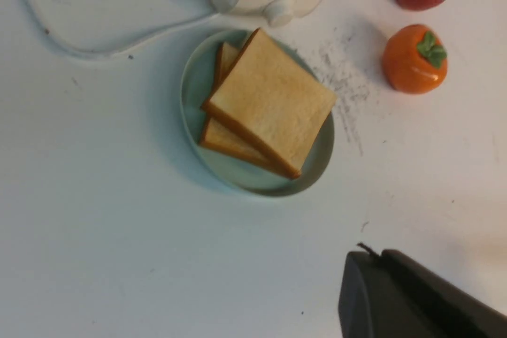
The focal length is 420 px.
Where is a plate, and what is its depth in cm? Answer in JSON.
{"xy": [242, 176], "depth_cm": 42.3}
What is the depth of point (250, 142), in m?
0.409
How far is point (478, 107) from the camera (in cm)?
65.8
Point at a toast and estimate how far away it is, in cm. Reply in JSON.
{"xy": [270, 102], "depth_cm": 42.3}
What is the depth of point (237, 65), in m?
0.417
